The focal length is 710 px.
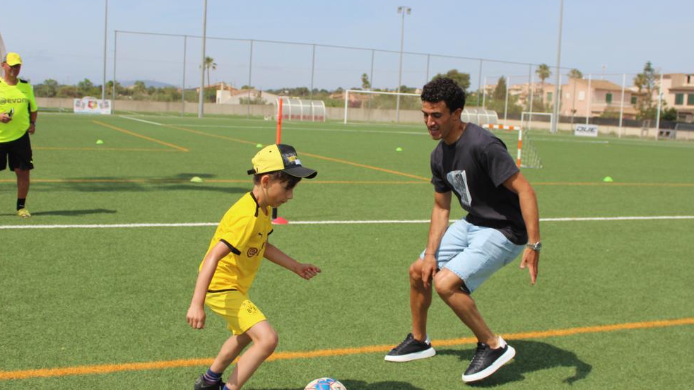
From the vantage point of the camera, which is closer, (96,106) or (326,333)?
(326,333)

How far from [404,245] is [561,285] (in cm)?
218

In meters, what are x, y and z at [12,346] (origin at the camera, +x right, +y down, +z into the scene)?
(-2.18, 0.99, 4.61)

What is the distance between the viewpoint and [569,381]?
14.6 ft

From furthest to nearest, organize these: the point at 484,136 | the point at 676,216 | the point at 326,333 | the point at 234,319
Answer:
the point at 676,216 > the point at 326,333 > the point at 484,136 > the point at 234,319

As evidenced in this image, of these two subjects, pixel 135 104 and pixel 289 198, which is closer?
pixel 289 198

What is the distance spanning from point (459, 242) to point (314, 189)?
8673 mm

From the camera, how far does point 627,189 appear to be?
595 inches

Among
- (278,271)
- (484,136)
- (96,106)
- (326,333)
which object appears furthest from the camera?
(96,106)

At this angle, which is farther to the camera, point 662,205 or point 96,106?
point 96,106

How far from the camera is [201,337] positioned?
4994 mm

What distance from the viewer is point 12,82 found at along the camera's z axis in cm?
914

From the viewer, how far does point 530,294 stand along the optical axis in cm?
647

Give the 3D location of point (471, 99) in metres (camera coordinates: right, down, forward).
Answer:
(11.48, -8.74, 64.89)

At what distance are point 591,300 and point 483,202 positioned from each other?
2417mm

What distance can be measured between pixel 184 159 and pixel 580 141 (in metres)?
28.1

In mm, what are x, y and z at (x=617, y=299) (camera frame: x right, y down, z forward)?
(2466, 951, 6373)

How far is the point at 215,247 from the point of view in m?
3.52

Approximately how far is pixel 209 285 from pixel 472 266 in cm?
165

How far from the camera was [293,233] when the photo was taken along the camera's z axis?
29.2 ft

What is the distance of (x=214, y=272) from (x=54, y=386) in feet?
4.35

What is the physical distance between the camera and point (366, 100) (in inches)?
2369

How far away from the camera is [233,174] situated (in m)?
15.2
